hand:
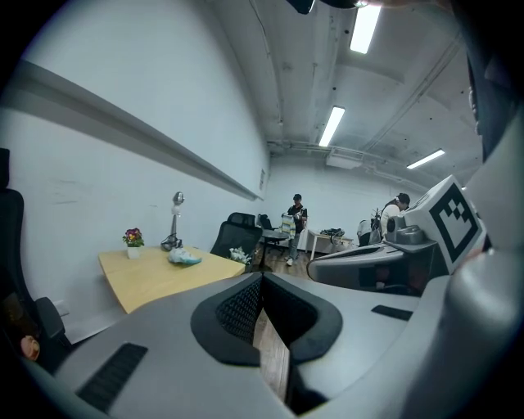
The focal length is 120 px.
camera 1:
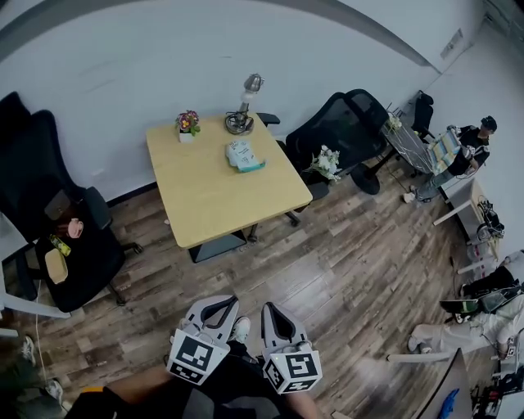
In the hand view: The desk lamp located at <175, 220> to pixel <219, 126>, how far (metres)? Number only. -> 1.16
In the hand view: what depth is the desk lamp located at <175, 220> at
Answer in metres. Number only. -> 0.74
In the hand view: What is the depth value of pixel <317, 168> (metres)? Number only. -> 3.86
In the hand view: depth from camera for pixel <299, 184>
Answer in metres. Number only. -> 3.97
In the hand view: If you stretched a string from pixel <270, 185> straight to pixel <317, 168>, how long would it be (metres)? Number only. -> 1.77
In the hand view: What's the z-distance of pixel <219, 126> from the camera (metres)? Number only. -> 1.23
